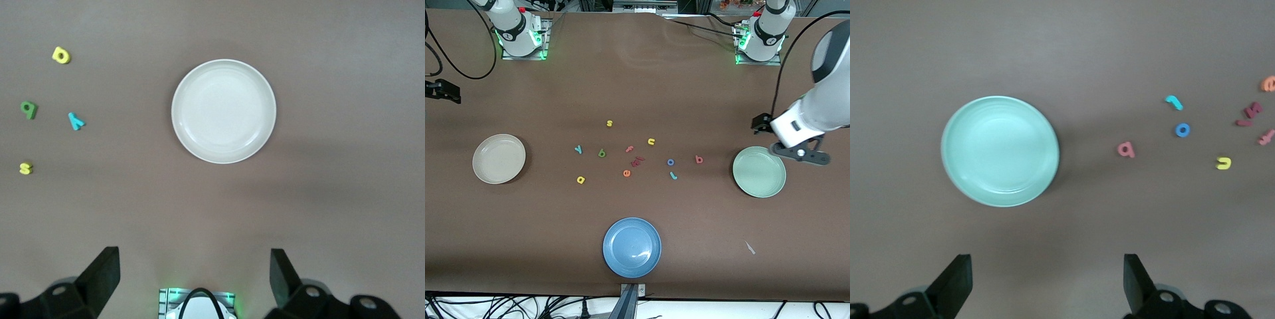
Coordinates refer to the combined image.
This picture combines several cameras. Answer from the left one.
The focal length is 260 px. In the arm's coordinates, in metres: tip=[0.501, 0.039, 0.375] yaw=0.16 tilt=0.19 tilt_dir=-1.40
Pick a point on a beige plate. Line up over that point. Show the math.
Beige plate: pixel (224, 111)
Spot straight below the gripper: (205, 134)
Error right in the picture: about 0.037 m
Error up in the picture: about 0.046 m
Picture right, in the arm's axes = (cos(yaw), sin(yaw)) = (cos(0.16), sin(0.16)) = (0.987, 0.159)
Picture up, in the arm's axes = (-sin(yaw), cos(yaw)) = (-0.159, 0.987)
Move = error right * picture right + error up * picture up = 0.037 * (0.987, 0.159) + 0.046 * (-0.159, 0.987) = (0.029, 0.051) m
Goal = tip + move = (0.501, 0.039) + (0.029, 0.051) = (0.530, 0.090) m
Length of the move = sqrt(0.029^2 + 0.051^2) = 0.059 m
Lined up before the move (within 0.02 m)? 0.059 >= 0.02, so no
